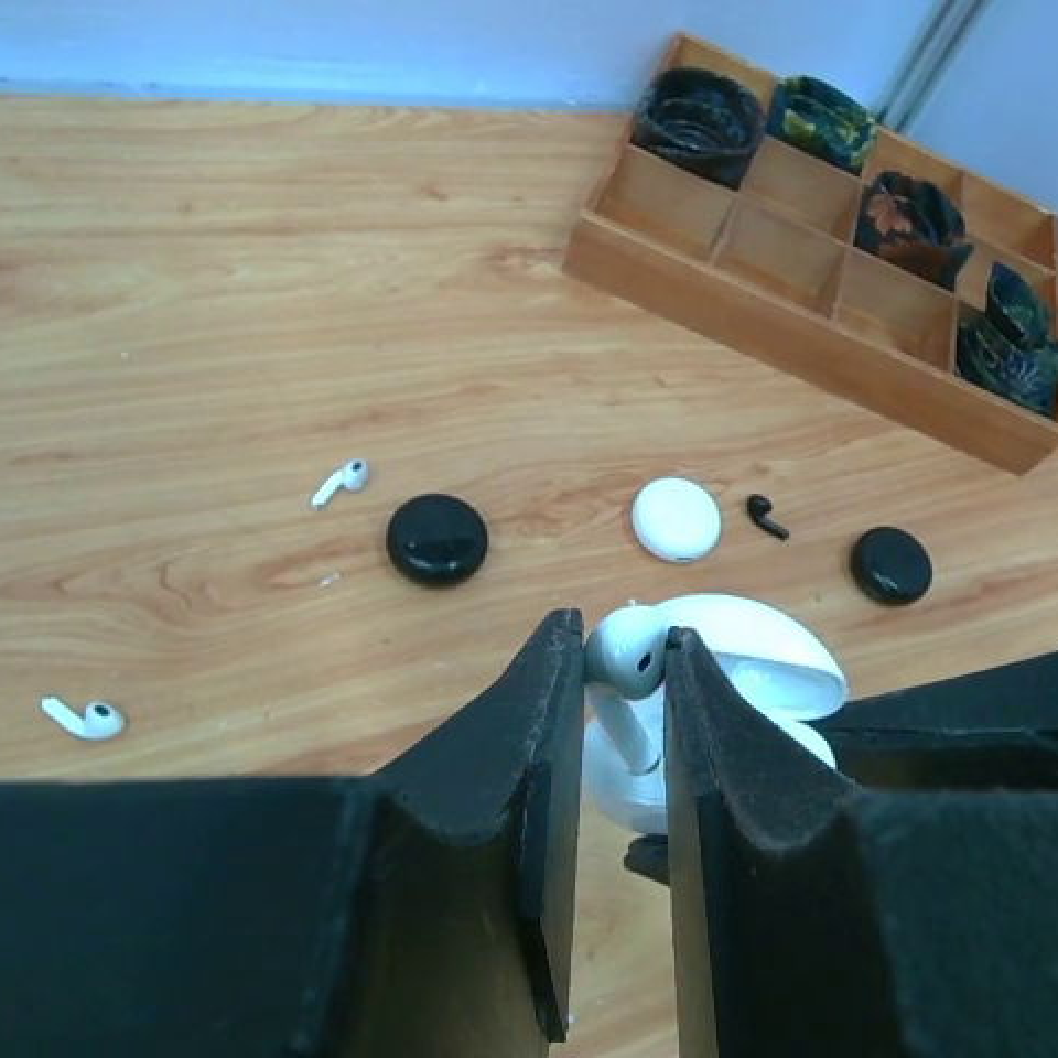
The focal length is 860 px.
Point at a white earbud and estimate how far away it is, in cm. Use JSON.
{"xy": [102, 721], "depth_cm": 33.7}
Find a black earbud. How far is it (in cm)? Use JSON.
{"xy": [759, 505], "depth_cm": 50.1}
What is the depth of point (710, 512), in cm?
47.3
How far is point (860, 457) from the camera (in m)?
0.558
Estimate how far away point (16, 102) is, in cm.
49.7
